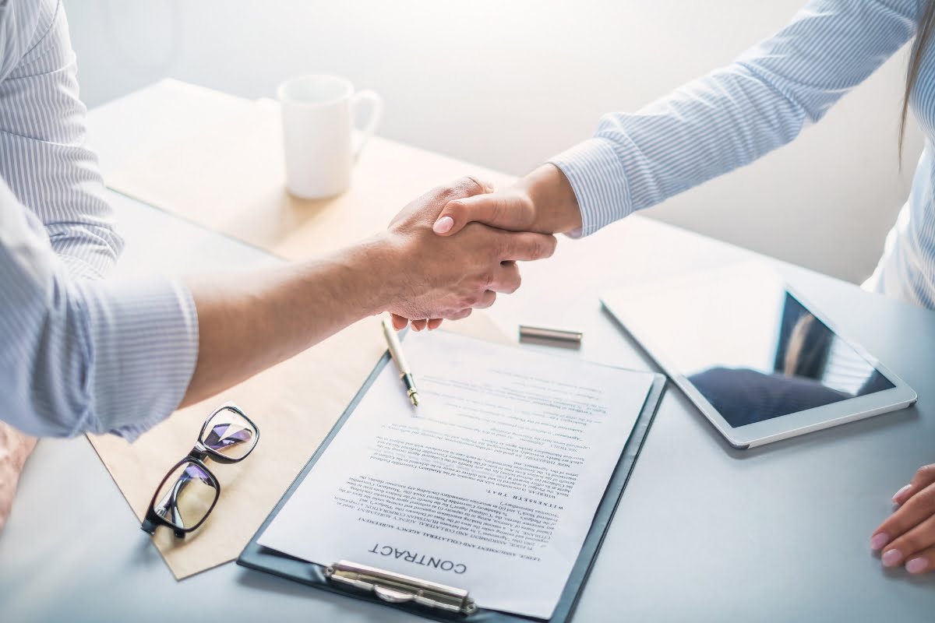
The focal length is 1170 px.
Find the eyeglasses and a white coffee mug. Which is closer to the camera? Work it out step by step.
Eyeglasses: pixel (195, 476), depth ≈ 84.1 cm
White coffee mug: pixel (322, 132), depth ≈ 114.4 cm
Compare the depths: 84.1 < 114.4
Closer: eyeglasses
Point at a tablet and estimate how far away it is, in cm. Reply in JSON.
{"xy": [756, 355], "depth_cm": 95.5}
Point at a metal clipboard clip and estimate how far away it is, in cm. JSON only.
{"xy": [401, 586], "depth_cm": 76.5}
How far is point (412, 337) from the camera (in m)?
0.986
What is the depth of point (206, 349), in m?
0.774
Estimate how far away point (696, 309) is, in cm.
101.2
